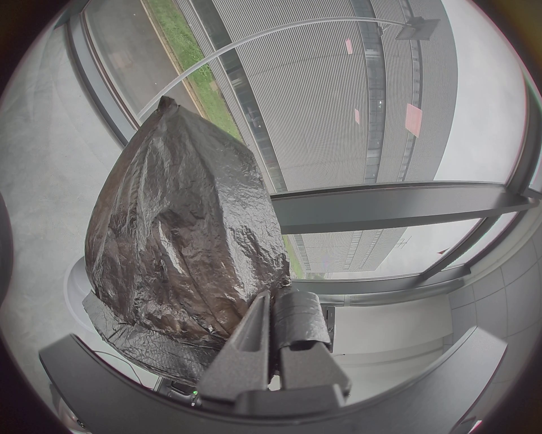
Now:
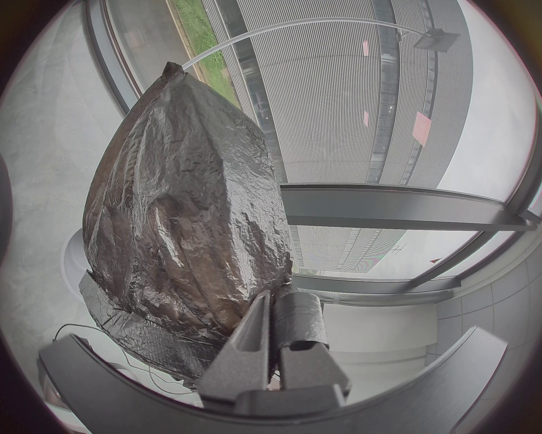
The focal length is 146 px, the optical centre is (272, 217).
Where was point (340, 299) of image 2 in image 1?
[350, 300]
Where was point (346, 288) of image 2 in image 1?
[355, 288]
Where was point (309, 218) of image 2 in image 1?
[311, 224]
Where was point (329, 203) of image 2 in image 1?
[330, 207]
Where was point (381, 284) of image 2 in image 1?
[391, 281]
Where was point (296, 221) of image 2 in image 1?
[297, 228]
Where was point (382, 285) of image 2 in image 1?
[392, 281]
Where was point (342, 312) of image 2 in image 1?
[354, 313]
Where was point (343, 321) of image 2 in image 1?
[355, 321]
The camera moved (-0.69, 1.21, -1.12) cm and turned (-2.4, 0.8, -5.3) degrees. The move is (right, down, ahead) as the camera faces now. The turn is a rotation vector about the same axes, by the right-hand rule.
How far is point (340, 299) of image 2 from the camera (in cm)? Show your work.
In image 1: (350, 300)
Lens distortion: too large to triangulate
Depth by eye ~ 172.1 cm
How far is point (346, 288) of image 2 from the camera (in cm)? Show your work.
In image 1: (355, 288)
Lens distortion: too large to triangulate
Depth by eye ~ 155.4 cm
